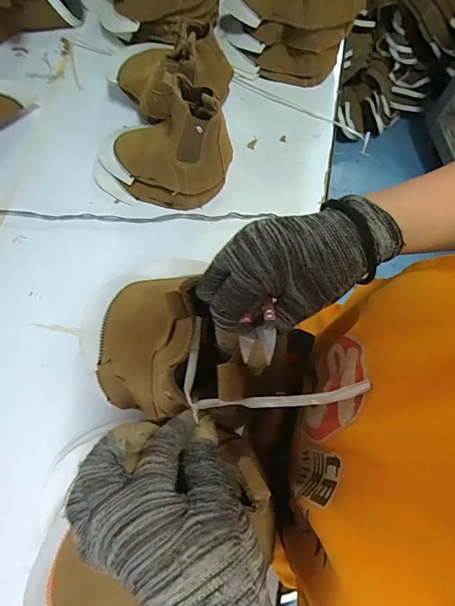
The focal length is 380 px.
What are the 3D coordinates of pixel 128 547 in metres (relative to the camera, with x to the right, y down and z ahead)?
(-0.052, 0.128, 0.199)

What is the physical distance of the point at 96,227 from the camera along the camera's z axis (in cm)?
68.8

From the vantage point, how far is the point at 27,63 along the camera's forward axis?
0.820 metres

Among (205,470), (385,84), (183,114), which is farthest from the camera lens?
(385,84)

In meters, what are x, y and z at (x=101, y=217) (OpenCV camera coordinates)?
(-0.227, -0.154, 0.687)

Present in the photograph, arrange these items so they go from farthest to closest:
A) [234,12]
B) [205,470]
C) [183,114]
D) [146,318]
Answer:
1. [234,12]
2. [183,114]
3. [146,318]
4. [205,470]

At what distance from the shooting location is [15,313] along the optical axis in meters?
0.649

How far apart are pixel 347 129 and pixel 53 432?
1638mm

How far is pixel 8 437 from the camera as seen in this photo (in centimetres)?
59.4

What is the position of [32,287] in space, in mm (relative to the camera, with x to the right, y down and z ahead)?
(-341, -28, 666)

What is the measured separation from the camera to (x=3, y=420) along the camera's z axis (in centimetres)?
60.1

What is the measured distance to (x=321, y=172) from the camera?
724mm

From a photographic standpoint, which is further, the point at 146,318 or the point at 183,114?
the point at 183,114

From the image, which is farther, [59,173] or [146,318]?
[59,173]

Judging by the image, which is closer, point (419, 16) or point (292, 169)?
point (292, 169)

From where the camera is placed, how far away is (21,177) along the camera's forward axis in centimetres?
75.4

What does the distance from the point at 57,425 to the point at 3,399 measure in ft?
0.316

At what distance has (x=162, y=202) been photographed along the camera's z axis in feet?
2.299

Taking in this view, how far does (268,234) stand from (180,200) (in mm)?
467

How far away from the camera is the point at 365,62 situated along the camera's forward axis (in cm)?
168.3

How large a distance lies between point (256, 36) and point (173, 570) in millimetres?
907

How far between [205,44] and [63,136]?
0.342 meters
